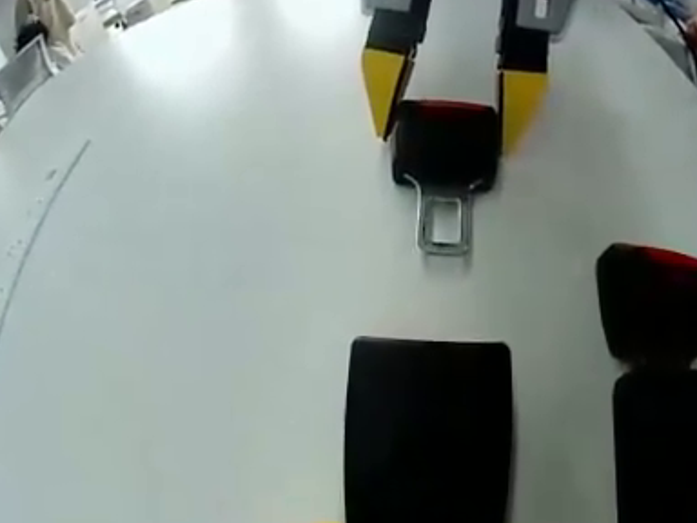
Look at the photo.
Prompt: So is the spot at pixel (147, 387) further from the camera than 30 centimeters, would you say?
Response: no

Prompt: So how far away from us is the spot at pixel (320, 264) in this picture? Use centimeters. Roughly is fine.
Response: 17 centimeters

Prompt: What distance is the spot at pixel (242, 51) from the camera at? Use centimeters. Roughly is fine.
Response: 30 centimeters

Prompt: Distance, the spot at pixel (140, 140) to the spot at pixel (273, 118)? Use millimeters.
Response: 113 millimeters

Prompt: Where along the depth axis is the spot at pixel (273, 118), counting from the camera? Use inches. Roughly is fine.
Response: 9 inches

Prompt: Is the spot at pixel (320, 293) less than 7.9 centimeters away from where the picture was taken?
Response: no

